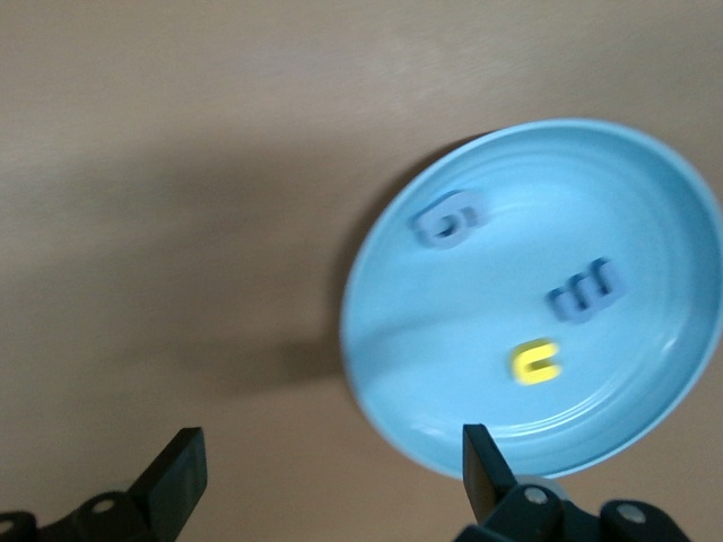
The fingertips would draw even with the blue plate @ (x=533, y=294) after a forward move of 7.7 cm.
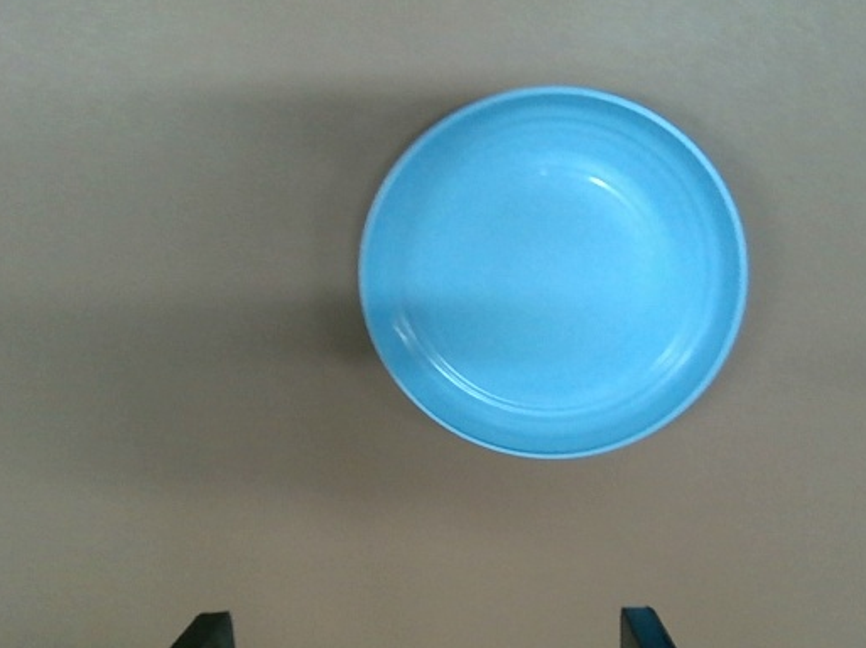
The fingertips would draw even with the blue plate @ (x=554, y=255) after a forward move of 19.8 cm.
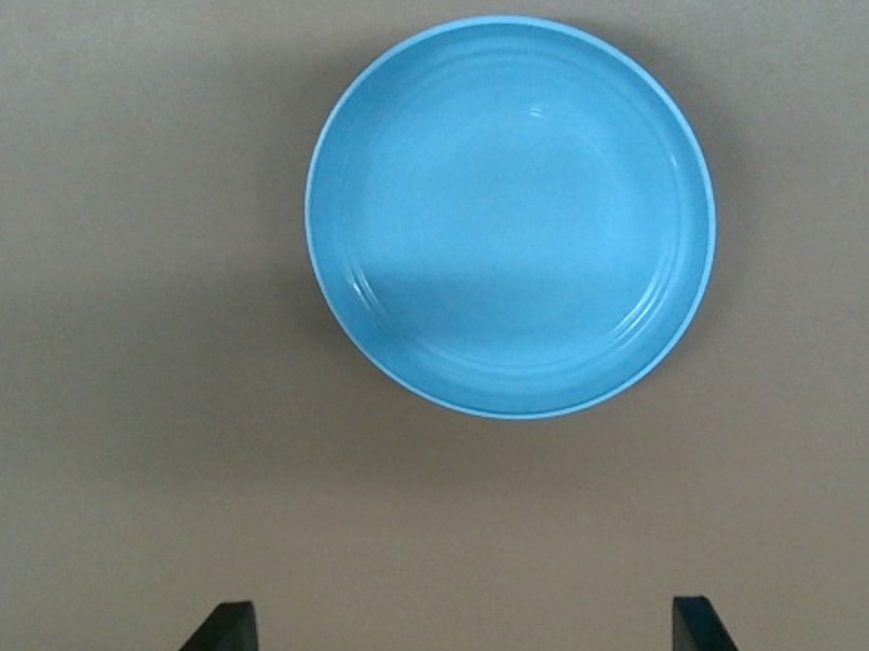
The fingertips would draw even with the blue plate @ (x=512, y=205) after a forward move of 20.0 cm.
